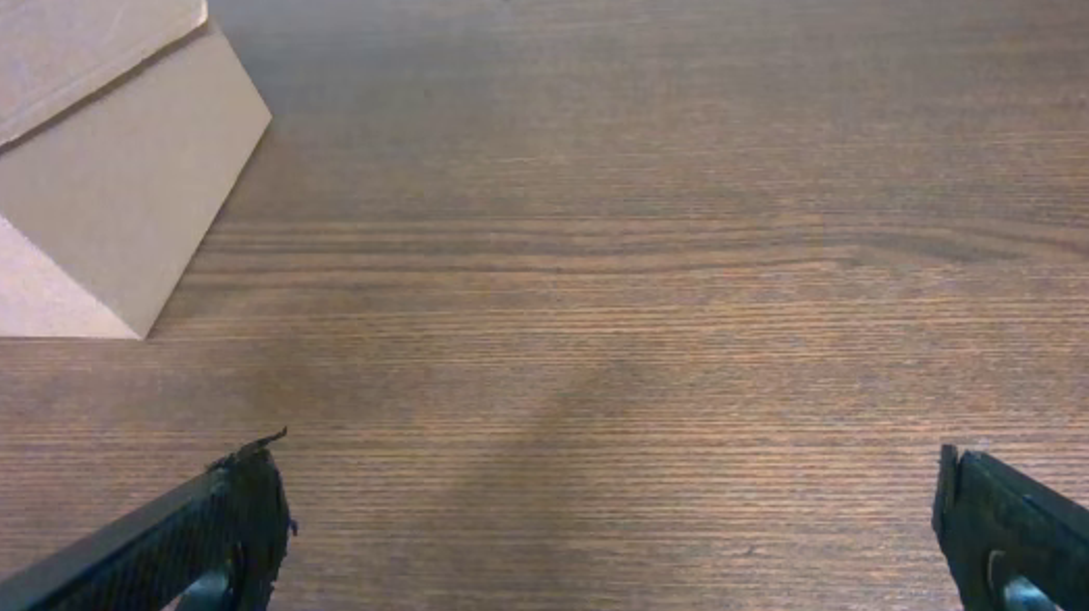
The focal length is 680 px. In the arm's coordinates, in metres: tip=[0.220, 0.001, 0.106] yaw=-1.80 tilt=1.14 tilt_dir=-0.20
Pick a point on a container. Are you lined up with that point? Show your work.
Container: at (84, 113)
Going straight down, the gripper lands: below the picture
Gap right in the picture ≈ -0.189 m
Gap up in the picture ≈ 0.146 m
Picture right, in the arm's axes = (cos(yaw), sin(yaw)) = (cos(-1.80), sin(-1.80)) = (-0.227, -0.974)
Picture up, in the arm's axes = (-sin(yaw), cos(yaw)) = (0.974, -0.227)
Move = gap right * picture right + gap up * picture up = -0.189 * (-0.227, -0.974) + 0.146 * (0.974, -0.227) = (0.185, 0.151) m
New position = tip + move = (0.220, 0.001) + (0.185, 0.151) = (0.405, 0.152) m
Distance to move = sqrt(0.185^2 + 0.151^2) = 0.239 m
Lined up (within 0.02 m)? 0.239 >= 0.02, so no
